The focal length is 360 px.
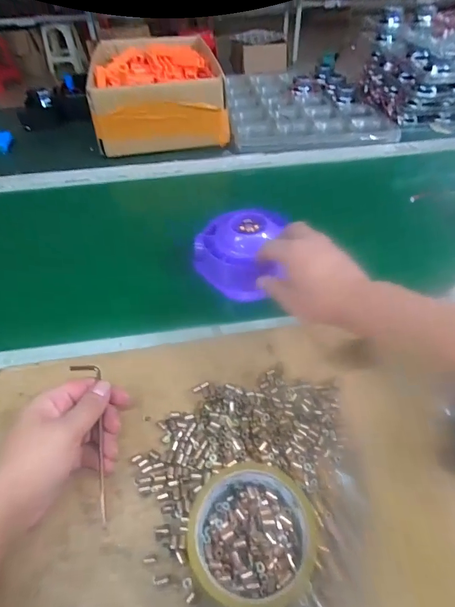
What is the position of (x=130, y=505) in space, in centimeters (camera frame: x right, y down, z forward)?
(-8.2, 17.0, 30.6)

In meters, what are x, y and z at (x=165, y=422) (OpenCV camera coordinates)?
(-0.060, 0.116, 0.353)

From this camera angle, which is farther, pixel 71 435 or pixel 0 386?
pixel 0 386

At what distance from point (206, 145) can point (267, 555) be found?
2.454 ft

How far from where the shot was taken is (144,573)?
276 mm

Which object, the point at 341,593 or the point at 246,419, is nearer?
the point at 341,593

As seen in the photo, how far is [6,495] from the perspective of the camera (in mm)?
256

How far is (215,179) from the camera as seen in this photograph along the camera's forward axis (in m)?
0.894

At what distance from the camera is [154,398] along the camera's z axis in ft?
1.220

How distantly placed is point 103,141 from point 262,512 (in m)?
0.720

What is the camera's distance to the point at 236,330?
441mm

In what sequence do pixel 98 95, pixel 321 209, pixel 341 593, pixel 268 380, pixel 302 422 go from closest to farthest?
pixel 341 593 → pixel 302 422 → pixel 268 380 → pixel 98 95 → pixel 321 209

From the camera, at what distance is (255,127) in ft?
2.603

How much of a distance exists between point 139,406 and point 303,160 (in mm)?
617

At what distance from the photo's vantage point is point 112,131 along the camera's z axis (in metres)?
0.725

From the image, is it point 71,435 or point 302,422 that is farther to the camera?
point 302,422

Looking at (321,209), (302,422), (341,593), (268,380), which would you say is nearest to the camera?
(341,593)

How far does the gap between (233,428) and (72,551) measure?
15.9 cm

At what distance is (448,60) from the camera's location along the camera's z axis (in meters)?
0.766

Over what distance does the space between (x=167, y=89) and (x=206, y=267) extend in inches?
16.36

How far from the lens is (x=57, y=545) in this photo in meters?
0.287

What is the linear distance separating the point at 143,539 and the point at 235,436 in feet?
0.360

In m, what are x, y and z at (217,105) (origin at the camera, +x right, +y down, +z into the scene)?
(-0.020, -0.400, 0.732)
